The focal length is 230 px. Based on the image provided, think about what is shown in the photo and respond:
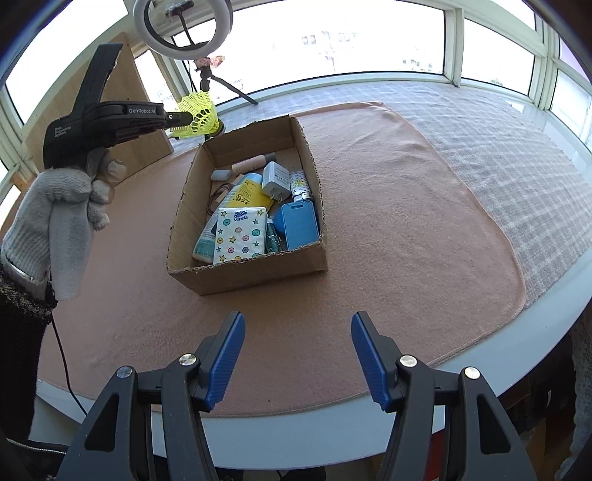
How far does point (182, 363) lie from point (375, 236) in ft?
0.769

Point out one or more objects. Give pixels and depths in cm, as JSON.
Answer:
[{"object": "blue case", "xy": [300, 226], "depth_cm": 24.5}, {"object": "white charger", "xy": [276, 178], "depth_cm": 28.0}, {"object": "shuttlecock", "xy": [198, 113], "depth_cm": 20.6}, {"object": "tissue pack", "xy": [241, 235], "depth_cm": 23.0}, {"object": "box", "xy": [252, 274], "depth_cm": 21.5}, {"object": "pink cloth", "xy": [407, 222], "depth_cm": 25.4}]

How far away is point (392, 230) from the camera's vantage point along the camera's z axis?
25.3 cm

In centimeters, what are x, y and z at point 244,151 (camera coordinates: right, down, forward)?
(-9.2, -18.3, 36.1)

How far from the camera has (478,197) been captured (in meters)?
0.255

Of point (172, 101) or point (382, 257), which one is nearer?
point (382, 257)

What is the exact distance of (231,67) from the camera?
0.469 m

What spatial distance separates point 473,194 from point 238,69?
2.160ft

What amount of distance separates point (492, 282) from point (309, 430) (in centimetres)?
25.4

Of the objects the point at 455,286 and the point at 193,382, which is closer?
the point at 193,382

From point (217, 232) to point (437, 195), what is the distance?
28.7 centimetres

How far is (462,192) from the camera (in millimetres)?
259

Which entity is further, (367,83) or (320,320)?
(367,83)

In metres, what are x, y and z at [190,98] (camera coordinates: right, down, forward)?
(-0.120, -0.180, 0.192)

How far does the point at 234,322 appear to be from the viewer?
104mm

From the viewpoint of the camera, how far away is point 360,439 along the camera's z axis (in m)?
0.155

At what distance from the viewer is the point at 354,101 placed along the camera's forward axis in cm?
45.0

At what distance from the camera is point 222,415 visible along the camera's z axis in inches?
7.32
